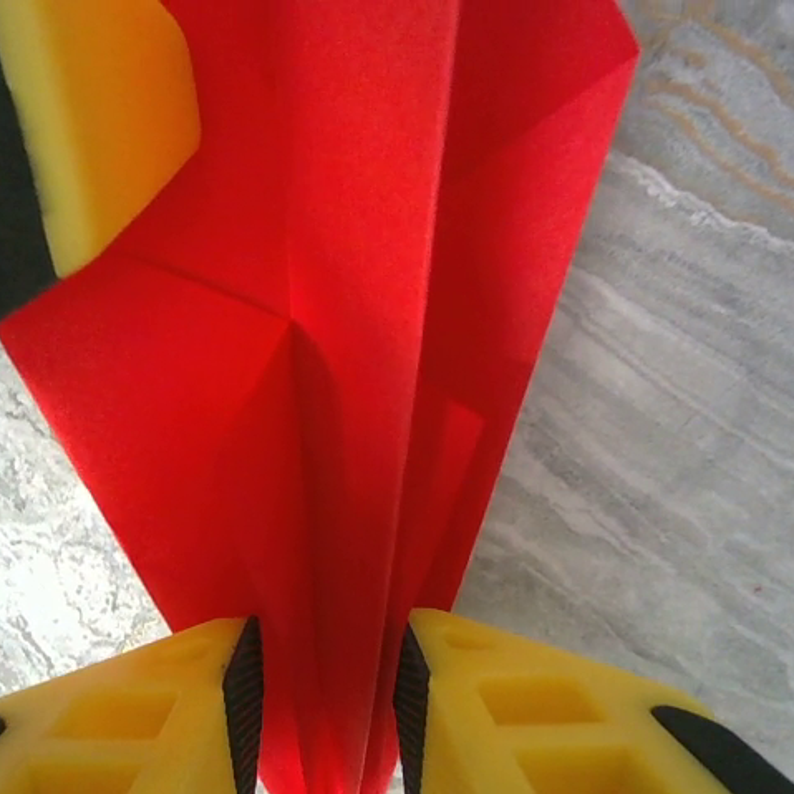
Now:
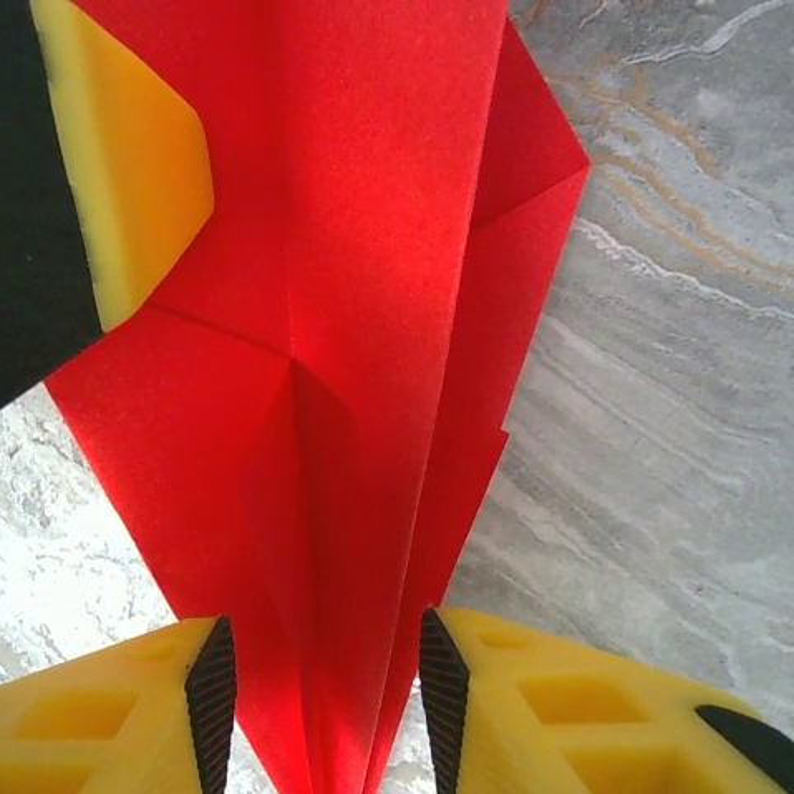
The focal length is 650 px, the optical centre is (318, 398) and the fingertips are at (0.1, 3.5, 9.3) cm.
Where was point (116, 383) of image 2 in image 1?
[87, 348]
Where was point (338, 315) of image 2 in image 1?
[328, 270]
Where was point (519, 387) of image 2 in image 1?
[548, 355]
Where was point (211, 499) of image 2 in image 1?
[199, 482]
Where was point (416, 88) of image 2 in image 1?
out of view
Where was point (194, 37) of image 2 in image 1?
out of view
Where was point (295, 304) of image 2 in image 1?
[296, 258]
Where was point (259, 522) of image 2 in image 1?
[254, 509]
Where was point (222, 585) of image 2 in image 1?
[208, 575]
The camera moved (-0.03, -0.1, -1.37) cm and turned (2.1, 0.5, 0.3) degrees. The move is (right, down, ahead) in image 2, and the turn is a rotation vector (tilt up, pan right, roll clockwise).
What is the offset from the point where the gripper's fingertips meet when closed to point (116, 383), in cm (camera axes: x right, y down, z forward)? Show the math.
Match in image 1: (87, 348)
Lens distortion: small
Corrected for the turn = (87, 348) rotated by (-2.1, -0.5, -0.3) degrees = (81, 373)
Shift in x = 81 - 116 = -35 px
Pixels from centre = 81 - 318 = -237 px
Depth = (focal length * move right - pixels from centre * move ahead) / shift = (650 * (-0.03) - (-237) * (-1.37)) / (-35) = (-19.5 - 324.69) / (-35) = -344.19 / (-35) = 9.8 cm
Right of the camera = (x - centre x) * depth / focal length = (116 - 318) * 9.8 / 650 = -3.0 cm
Down from the camera = (y - centre y) * depth / focal length = (383 - 398) * 9.8 / 650 = -0.2 cm
Offset = (right, down, depth) - fingertips = (-3.0, -0.2, 9.8) - (0.1, 3.5, 9.3) = (-3.1, -3.7, 0.5) cm
Would closing now pinch that exact spot? no
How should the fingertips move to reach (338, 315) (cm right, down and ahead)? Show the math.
Match in image 1: (328, 270)
Lens distortion: small
Corrected for the turn = (328, 270) rotated by (-2.1, -0.5, -0.3) degrees = (322, 295)
Shift in y = 295 - 315 = -20 px
Pixels from centre = 295 - 398 = -103 px
Depth = (focal length * move down - pixels from centre * move ahead) / shift = (650 * (-0.1) - (-103) * (-1.37)) / (-20) = (-65 - 141.11) / (-20) = -206.11 / (-20) = 10.3 cm
Right of the camera = (x - centre x) * depth / focal length = (338 - 318) * 10.3 / 650 = 0.3 cm
Down from the camera = (y - centre y) * depth / focal length = (315 - 398) * 10.3 / 650 = -1.3 cm
Offset = (right, down, depth) - fingertips = (0.3, -1.3, 10.3) - (0.1, 3.5, 9.3) = (0.2, -4.8, 1.0) cm
Would closing now pinch that exact spot? no
